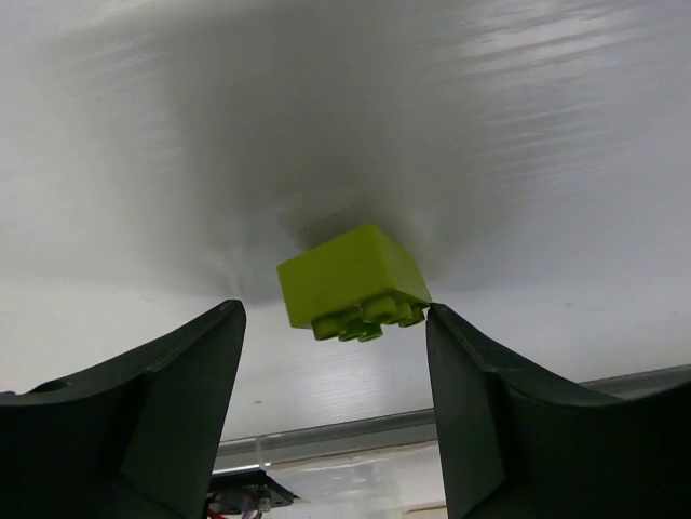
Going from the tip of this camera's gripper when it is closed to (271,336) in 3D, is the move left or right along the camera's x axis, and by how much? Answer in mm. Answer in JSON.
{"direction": "left", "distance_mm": 25}

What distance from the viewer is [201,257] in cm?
13.9

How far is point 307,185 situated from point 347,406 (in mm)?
155

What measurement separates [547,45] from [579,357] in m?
0.169

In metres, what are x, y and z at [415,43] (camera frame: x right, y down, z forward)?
(0.015, -0.049, 0.093)

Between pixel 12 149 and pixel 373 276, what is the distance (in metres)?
0.098

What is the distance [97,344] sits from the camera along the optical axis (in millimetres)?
172

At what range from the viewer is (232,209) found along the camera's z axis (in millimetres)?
125

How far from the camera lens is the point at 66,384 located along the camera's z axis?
2.96 inches

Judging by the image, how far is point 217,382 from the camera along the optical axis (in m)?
0.121

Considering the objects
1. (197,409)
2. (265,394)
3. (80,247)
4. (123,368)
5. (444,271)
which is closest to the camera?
(123,368)

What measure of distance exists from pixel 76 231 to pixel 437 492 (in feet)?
1.289

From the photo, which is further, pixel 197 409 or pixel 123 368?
pixel 197 409

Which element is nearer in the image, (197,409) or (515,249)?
(197,409)

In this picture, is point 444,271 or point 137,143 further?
point 444,271

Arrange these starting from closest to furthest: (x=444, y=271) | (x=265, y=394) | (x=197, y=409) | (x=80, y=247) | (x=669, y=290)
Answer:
(x=197, y=409), (x=80, y=247), (x=444, y=271), (x=669, y=290), (x=265, y=394)

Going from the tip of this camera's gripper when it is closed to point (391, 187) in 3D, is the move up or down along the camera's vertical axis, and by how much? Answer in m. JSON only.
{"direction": "up", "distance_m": 0.039}

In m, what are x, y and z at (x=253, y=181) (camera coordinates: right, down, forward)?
(-0.026, -0.023, 0.118)

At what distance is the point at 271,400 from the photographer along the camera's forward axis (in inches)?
8.83

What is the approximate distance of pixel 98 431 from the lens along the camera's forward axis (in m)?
0.066

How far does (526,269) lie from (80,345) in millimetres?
179

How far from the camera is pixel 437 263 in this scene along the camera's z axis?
150 millimetres

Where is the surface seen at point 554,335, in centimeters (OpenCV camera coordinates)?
(9.7, 3.4, 19.6)

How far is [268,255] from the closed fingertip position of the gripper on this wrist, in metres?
0.029

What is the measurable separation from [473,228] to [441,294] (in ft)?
0.115

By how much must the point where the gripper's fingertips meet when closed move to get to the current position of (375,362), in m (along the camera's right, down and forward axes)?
(0.020, 0.030, 0.052)

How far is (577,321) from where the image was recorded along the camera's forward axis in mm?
188
